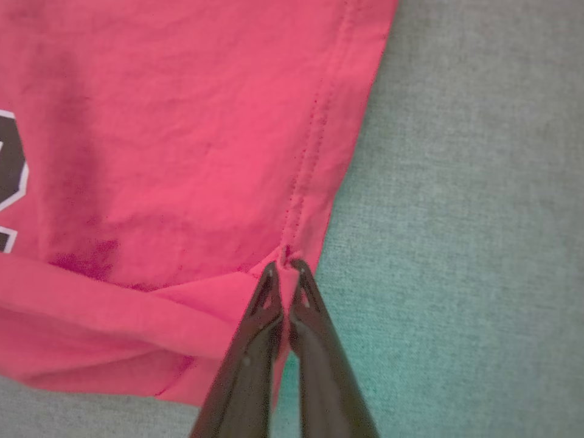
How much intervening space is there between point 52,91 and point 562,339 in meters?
0.226

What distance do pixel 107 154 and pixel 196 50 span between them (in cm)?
5.7

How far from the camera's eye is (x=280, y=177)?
0.381 ft

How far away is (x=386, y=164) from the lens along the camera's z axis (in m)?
0.124

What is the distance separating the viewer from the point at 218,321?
0.108 meters

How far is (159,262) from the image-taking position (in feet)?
0.392

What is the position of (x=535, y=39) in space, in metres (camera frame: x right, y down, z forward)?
(0.106, -0.078, 0.129)

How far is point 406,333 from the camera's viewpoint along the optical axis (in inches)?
4.69

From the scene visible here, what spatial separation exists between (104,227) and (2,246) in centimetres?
4.7

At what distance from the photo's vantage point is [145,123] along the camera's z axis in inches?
4.76

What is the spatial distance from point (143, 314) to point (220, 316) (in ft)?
0.091

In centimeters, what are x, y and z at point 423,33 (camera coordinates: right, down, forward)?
(5.7, -8.0, 13.0)

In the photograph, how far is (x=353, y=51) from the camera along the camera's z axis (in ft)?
0.378

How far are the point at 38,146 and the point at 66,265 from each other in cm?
5.0

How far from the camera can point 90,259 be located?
119mm

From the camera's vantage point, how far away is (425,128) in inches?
4.91

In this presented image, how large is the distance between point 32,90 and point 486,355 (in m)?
0.210

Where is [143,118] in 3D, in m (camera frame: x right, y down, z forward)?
(-0.061, -0.041, 0.121)
